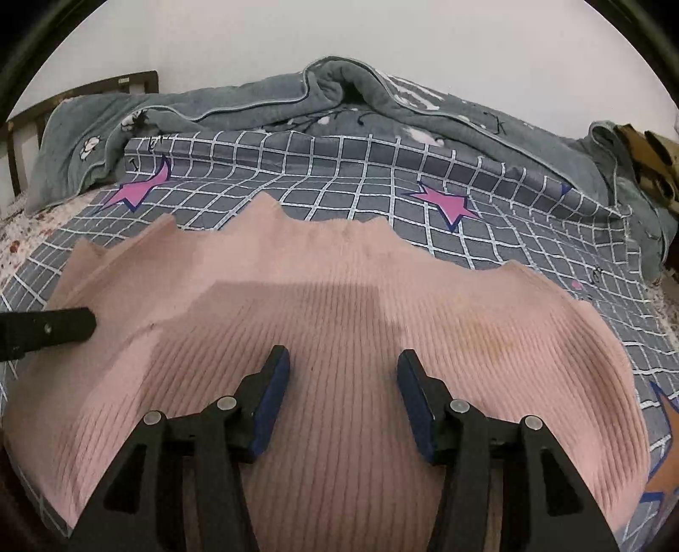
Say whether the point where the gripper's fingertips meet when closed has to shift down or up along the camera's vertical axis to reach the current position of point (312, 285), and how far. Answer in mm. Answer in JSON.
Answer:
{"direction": "up", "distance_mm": 38}

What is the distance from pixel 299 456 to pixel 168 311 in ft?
0.349

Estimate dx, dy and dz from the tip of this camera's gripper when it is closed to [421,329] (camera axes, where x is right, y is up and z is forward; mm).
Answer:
(40, 15, 5)

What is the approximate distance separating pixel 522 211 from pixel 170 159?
0.622 m

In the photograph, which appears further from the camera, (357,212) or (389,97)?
(389,97)

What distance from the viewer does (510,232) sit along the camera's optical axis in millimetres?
285

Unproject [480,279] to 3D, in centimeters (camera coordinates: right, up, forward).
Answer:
(10.0, 0.7, 17.4)

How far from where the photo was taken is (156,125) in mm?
326

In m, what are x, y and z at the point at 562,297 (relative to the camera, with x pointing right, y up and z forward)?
(0.149, -0.006, 0.133)

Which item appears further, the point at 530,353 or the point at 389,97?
the point at 389,97

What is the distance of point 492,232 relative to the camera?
283 mm

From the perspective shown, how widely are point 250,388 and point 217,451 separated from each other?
30mm

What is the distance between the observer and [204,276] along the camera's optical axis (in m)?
0.152

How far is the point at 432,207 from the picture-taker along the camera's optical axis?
0.301m

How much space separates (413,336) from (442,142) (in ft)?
1.200

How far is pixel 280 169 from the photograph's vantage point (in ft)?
1.239

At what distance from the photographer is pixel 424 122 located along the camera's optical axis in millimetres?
356

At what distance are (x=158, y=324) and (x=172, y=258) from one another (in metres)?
0.065

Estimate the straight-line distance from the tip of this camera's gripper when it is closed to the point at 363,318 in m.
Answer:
0.025

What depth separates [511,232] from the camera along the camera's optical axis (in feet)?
0.941

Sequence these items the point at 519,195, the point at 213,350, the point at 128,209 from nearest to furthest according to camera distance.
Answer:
the point at 213,350
the point at 128,209
the point at 519,195

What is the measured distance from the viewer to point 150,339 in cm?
10.7

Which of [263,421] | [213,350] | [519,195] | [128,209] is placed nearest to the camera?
[263,421]

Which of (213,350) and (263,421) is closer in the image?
(263,421)

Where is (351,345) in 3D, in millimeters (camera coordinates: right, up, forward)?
(3, -28, 125)

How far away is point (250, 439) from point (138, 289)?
0.134 metres

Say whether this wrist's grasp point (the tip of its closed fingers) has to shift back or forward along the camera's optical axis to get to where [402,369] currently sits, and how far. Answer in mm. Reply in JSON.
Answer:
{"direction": "back", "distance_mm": 24}
